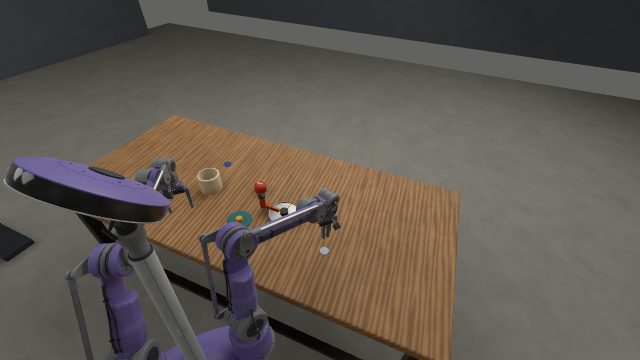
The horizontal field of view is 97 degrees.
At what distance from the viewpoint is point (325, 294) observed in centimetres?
121.8

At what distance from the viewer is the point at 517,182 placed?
10.113ft

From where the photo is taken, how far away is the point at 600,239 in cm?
253.3

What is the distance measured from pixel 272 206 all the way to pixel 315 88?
3.578m

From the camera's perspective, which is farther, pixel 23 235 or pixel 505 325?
pixel 23 235

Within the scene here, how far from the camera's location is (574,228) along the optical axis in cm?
262.0

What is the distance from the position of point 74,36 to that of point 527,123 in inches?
308.20

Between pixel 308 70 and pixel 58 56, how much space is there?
4.518 meters

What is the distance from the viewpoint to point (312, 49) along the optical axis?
6212 millimetres

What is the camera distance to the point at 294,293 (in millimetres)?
1217

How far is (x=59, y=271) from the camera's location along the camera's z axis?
2139 mm

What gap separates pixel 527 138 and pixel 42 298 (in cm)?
516.3

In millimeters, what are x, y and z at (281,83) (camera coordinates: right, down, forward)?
(-648, -1625, 4819)

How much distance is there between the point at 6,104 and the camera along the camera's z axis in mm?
3988

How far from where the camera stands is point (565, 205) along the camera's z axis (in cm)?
284.1

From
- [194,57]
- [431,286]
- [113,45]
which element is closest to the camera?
[431,286]

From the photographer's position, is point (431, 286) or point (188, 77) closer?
point (431, 286)

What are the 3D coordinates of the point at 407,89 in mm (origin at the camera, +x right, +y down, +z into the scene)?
(1468, -1519, 4802)

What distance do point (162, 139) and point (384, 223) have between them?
1.641 m

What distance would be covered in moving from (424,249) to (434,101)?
145.52 inches

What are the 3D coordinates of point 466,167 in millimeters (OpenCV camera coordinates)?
(1665, -142, 3251)

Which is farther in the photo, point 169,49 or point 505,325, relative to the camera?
point 169,49

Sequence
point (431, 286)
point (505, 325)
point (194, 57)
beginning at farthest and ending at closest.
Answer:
point (194, 57)
point (505, 325)
point (431, 286)
